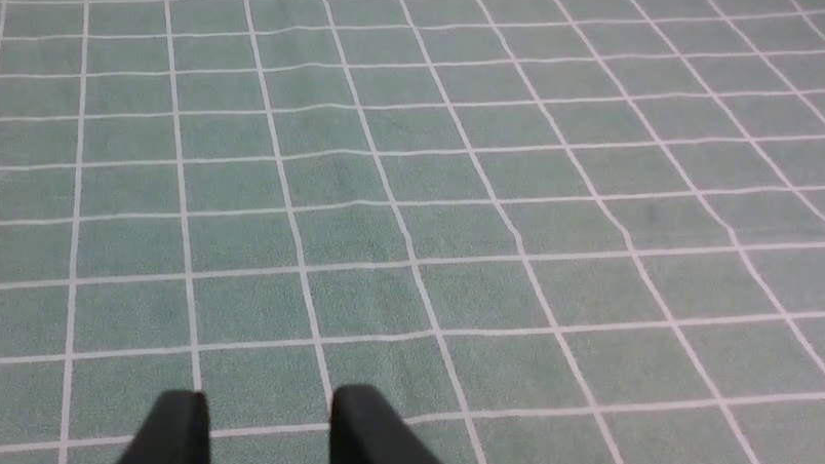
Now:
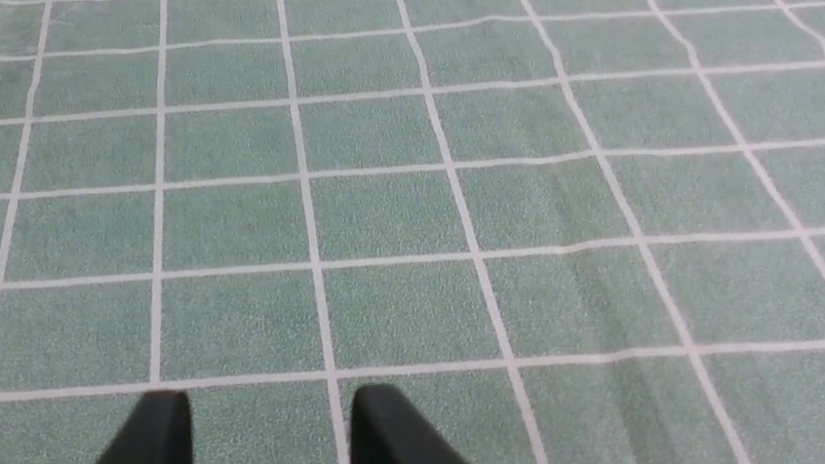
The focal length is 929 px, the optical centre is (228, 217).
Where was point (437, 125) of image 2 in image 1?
[309, 302]
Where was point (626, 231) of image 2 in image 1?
[455, 406]
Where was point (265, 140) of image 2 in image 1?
[162, 312]
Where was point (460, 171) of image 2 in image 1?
[325, 346]
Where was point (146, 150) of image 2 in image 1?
[58, 320]
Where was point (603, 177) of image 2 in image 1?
[440, 354]
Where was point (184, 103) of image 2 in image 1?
[93, 275]
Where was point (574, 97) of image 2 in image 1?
[421, 279]
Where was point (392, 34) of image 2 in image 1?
[275, 213]
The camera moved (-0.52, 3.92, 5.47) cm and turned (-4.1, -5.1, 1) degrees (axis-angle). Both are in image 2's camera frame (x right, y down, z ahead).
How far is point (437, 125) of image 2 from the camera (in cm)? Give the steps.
Match in image 1: (309, 302)
Lens distortion: small
Without the rotation = (309, 302) rotated by (4.1, 5.1, -1) degrees = (394, 234)
Parallax in y = 234 − 125 = 109 px
Pixels from centre = 234 − 217 = 17 px
Depth = (focal length × move down − pixels from centre × move ahead) / parallax = (929 × 3.92 − 17 × 5.47) / 109 = (3641.68 − 92.99) / 109 = 3548.69 / 109 = 32.6 cm
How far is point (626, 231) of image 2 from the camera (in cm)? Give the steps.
Match in image 1: (455, 406)
Lens distortion: small
Without the rotation = (455, 406) rotated by (4.1, 5.1, -1) degrees = (544, 337)
Parallax in y = 337 − 231 = 106 px
Pixels from centre = 337 − 217 = 120 px
Depth = (focal length × move down − pixels from centre × move ahead) / parallax = (929 × 3.92 − 120 × 5.47) / 106 = (3641.68 − 656.4) / 106 = 2985.28 / 106 = 28.2 cm
